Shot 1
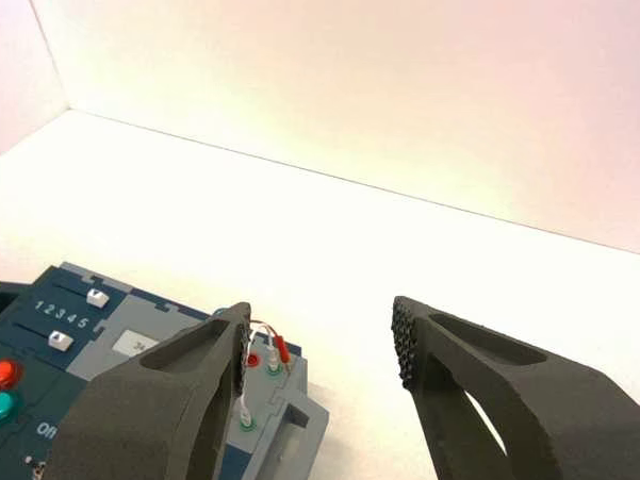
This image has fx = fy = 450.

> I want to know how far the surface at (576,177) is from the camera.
0.619 m.
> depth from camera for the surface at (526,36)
0.532 m.
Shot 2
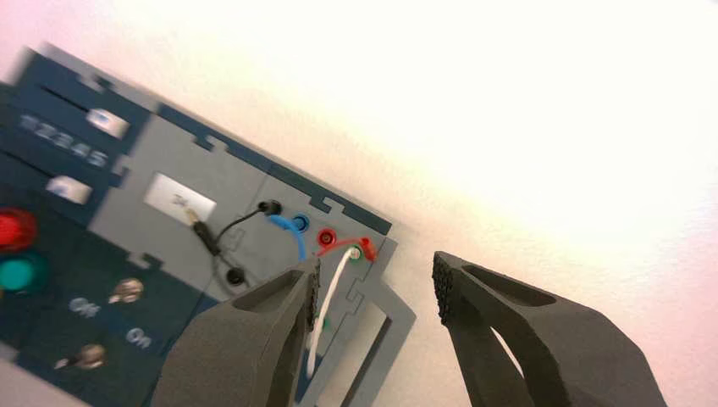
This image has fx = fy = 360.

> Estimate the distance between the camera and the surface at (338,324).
0.262 m.
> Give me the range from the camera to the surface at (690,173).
0.354 m.
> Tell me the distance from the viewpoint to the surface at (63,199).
0.267 m.
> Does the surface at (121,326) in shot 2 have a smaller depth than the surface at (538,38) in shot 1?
Yes.
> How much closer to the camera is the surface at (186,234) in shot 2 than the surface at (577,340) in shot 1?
0.290 m.
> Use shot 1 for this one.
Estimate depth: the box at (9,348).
0.425 m.
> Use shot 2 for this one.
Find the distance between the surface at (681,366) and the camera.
0.344 m.
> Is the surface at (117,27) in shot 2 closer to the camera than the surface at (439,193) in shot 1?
Yes.
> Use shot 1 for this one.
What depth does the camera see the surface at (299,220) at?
0.687 m.
